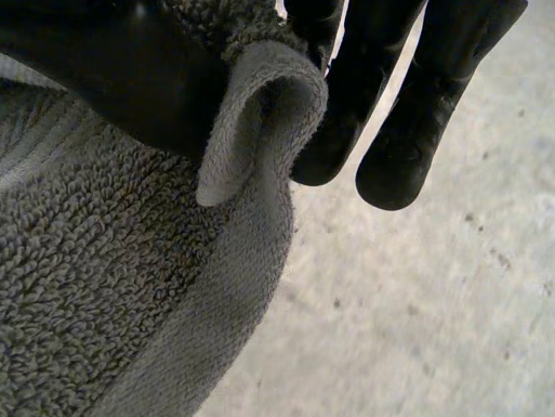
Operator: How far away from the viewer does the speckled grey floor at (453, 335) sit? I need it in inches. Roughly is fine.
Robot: 24 in
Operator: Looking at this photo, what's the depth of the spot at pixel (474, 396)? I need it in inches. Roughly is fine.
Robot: 23 in
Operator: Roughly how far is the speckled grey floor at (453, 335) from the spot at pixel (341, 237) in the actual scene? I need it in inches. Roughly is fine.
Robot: 8 in
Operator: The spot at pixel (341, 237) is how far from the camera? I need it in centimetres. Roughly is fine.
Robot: 64 cm
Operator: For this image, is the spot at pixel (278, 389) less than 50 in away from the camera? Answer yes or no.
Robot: yes
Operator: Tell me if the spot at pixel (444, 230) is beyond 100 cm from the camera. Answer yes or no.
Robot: no
